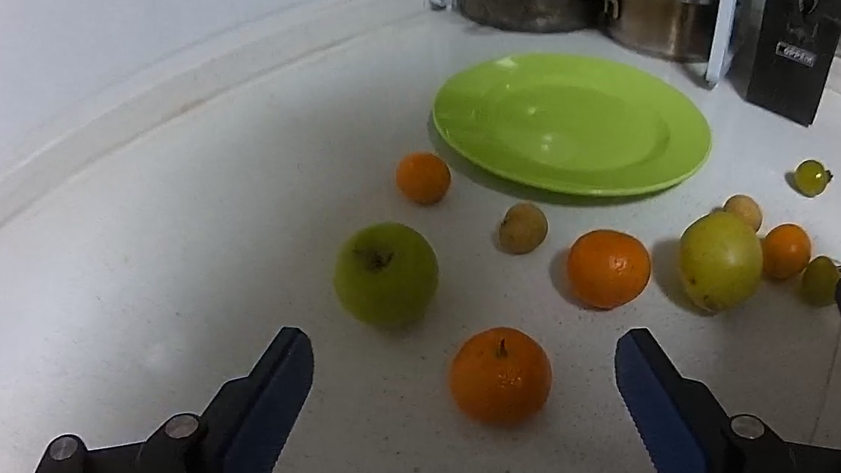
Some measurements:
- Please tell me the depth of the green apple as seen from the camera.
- 19.6 cm
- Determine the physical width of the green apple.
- 4.6 cm
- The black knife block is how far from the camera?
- 32.5 cm
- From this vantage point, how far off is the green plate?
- 35.7 cm
